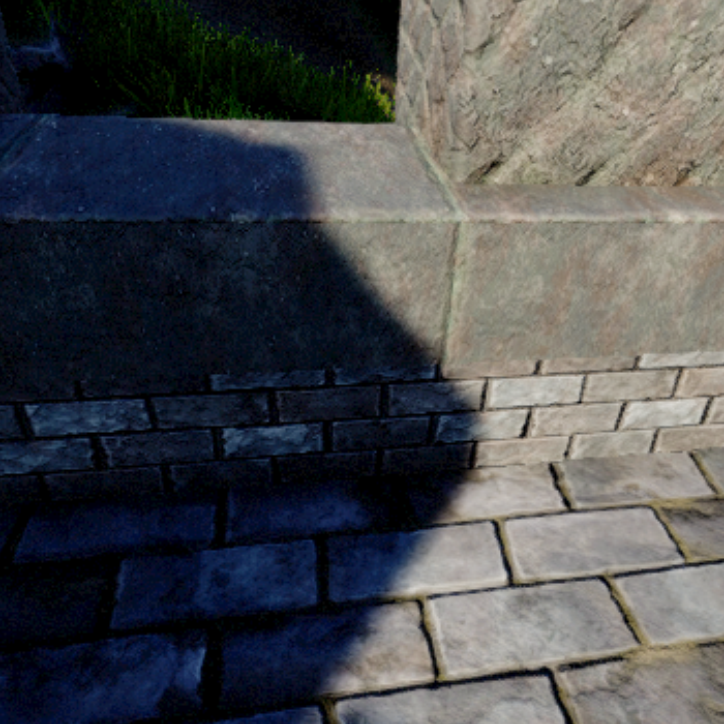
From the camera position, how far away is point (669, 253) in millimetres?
2075

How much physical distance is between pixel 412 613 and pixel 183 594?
2.32 ft

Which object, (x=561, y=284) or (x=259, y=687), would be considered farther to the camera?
(x=561, y=284)

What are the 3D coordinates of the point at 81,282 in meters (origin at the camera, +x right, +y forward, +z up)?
(-0.77, 1.94, 0.22)

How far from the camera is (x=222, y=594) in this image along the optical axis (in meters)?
2.11

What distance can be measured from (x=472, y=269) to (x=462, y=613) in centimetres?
107

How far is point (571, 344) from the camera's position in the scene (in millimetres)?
2252

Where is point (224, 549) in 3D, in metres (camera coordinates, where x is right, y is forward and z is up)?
(-0.44, 2.25, -0.61)

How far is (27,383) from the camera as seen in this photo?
2127 mm

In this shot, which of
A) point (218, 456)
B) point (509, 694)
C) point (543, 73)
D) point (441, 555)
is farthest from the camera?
point (218, 456)

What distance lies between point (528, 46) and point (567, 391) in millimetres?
1184

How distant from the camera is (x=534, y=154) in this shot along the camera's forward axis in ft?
6.97

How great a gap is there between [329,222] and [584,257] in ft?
2.68

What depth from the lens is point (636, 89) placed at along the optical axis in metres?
2.03

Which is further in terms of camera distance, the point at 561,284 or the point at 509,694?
the point at 561,284

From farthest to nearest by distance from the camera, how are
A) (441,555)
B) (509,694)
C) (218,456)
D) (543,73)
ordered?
(218,456) → (441,555) → (543,73) → (509,694)

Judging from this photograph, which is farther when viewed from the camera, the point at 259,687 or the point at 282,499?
the point at 282,499

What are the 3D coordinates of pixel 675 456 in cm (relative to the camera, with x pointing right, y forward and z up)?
(131, 264, -39)

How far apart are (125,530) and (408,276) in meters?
1.26

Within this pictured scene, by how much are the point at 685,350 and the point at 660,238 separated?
51cm

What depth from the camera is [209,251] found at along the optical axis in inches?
75.6

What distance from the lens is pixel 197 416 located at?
2.27 meters

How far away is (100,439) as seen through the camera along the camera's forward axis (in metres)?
2.28
